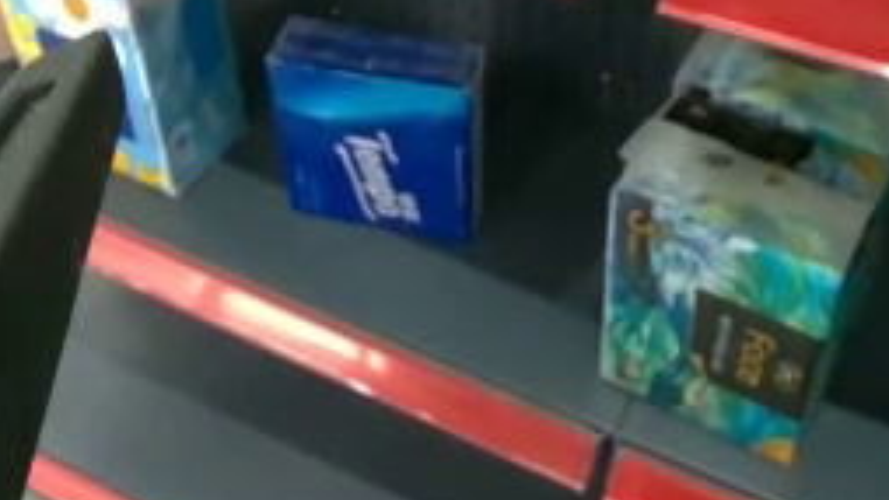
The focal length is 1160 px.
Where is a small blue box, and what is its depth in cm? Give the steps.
Location: (379, 131)
Edges: (272, 113), (479, 148)
Size in pixels = √((479 - 272)² + (148 - 113)²) = 210 px
Real size ≈ 15.8 cm
Distance = focal length × real size / size in pixels = 1160 × 15.8 / 210 = 87.3 cm
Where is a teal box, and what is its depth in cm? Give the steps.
Location: (743, 253)
Edges: (609, 199), (852, 277)
Size in pixels = √((852 - 609)² + (277 - 199)²) = 255 px
Real size ≈ 13.8 cm
Distance = focal length × real size / size in pixels = 1160 × 13.8 / 255 = 62.8 cm
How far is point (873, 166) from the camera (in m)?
0.646
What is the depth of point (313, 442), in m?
1.247
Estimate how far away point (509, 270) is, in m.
0.875
